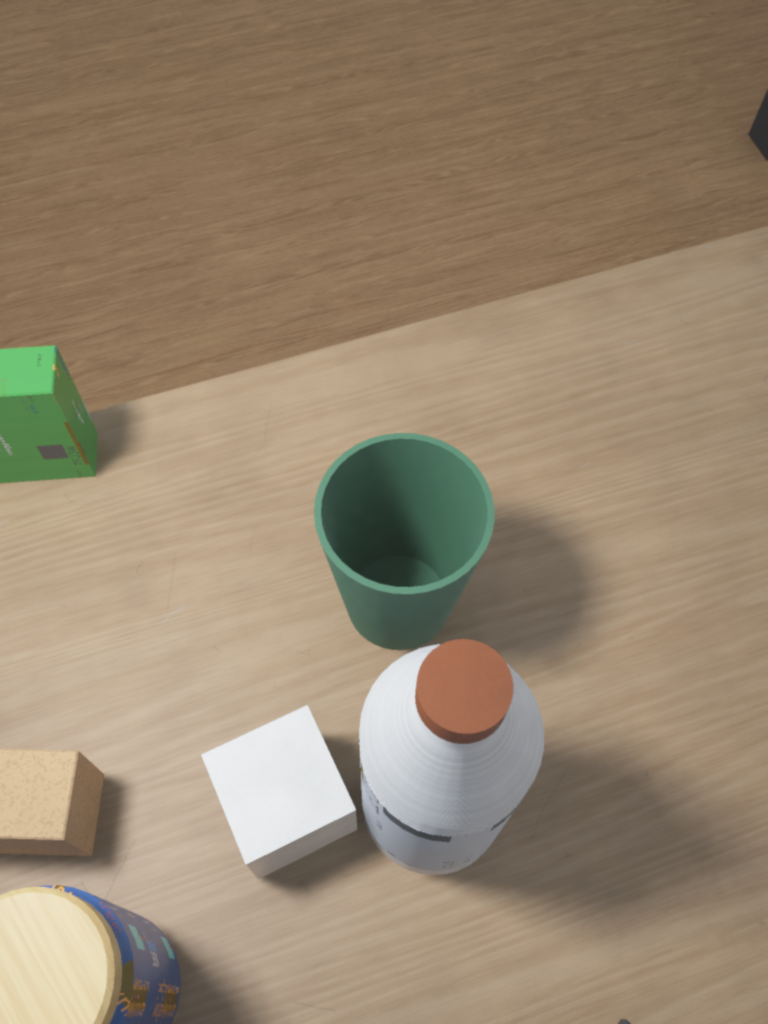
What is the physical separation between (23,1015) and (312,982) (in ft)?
0.489

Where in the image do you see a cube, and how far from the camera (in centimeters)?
(281, 792), 42.3 centimeters

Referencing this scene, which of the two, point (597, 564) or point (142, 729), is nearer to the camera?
point (142, 729)

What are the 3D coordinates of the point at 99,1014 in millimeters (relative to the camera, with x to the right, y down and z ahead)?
(-92, 162, 322)

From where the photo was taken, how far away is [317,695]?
1.621 feet

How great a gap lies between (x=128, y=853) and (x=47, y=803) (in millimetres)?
56

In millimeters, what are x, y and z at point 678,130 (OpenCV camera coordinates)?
(544, -705, 1840)

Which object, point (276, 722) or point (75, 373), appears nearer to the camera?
point (276, 722)

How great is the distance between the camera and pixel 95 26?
6.403ft

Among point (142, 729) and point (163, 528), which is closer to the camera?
point (142, 729)

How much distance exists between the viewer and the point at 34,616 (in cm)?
51.1

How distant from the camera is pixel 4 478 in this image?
0.541 metres

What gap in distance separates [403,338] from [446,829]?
32.6cm

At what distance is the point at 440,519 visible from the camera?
0.482 metres

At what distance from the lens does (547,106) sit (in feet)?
6.119

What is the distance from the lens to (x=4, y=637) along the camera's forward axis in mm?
506

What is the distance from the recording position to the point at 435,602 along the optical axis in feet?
1.409

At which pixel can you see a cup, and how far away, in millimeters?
(402,534), 507 millimeters

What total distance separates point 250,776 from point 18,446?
0.706ft
